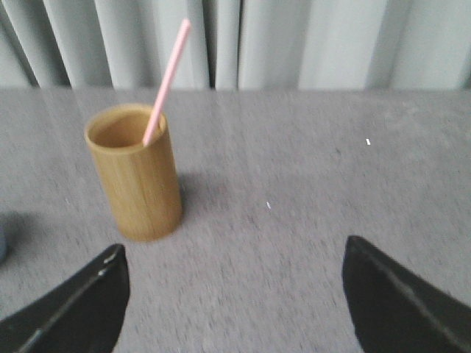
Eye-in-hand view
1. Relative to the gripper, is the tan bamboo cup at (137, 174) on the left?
yes
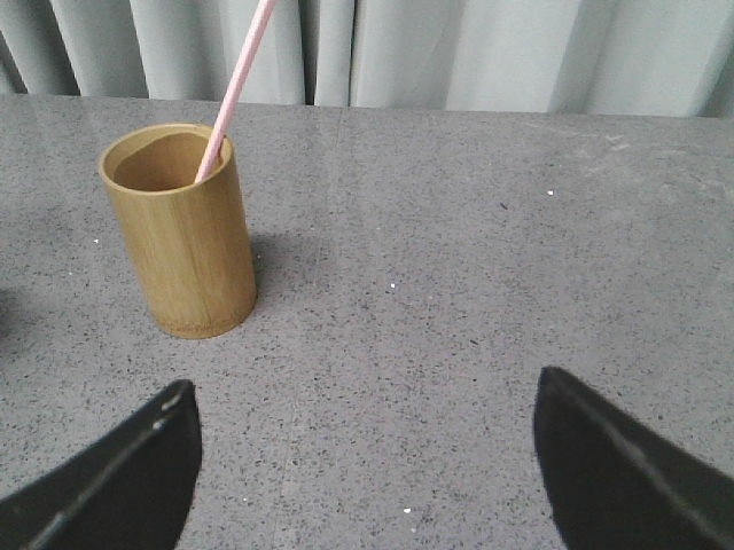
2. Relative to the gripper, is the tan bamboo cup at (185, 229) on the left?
yes
